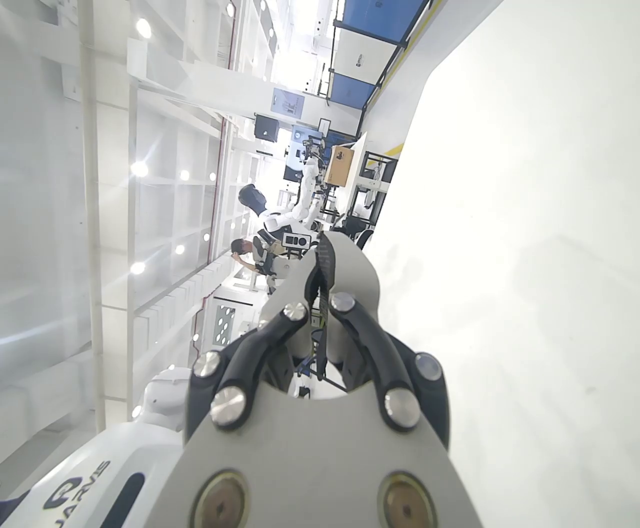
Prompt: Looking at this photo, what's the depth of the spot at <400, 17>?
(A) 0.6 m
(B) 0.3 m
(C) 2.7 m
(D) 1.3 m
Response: (C) 2.7 m

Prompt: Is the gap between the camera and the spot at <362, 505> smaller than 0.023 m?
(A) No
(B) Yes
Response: (A) No

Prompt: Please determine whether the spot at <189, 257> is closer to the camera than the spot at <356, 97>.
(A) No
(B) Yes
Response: (A) No

